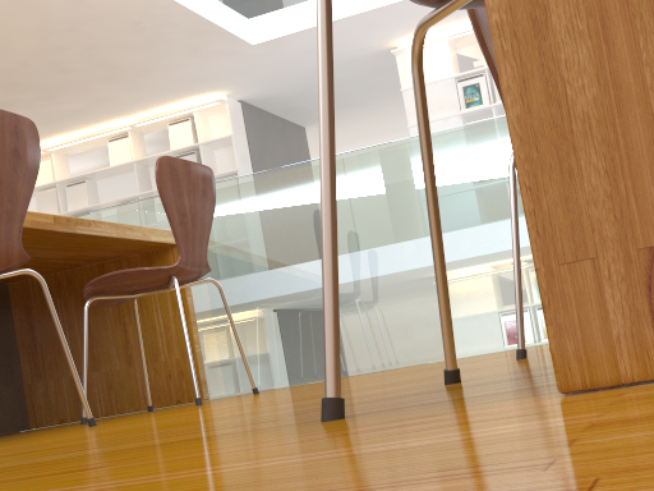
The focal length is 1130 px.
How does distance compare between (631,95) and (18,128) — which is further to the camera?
(18,128)

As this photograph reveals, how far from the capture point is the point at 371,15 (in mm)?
9230

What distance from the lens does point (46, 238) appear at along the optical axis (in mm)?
3305

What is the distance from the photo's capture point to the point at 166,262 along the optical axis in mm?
3982

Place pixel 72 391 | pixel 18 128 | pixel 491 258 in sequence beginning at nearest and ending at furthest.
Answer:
pixel 18 128 < pixel 491 258 < pixel 72 391

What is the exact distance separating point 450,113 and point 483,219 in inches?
249

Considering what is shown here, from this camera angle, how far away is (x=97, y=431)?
1.81m

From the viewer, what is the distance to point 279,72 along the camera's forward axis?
1035 cm

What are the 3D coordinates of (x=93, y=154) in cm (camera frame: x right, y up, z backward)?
(-252, 99, -1216)

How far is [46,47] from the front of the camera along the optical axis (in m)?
8.68

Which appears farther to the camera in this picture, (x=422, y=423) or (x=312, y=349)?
(x=312, y=349)

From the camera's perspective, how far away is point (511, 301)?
3805 millimetres

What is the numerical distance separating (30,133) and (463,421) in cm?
204

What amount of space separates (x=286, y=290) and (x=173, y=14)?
16.4ft

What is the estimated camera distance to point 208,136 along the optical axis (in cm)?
1102

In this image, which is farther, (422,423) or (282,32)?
(282,32)

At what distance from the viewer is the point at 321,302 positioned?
156 inches

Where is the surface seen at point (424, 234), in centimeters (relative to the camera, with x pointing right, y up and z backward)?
(33, 3, -389)

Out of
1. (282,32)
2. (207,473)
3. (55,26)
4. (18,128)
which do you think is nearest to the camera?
(207,473)

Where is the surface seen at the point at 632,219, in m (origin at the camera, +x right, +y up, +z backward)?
(0.16, 0.01, -0.63)

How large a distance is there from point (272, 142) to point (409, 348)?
315 inches

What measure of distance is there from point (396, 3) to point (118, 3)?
2.23 metres

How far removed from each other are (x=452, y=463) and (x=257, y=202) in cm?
369
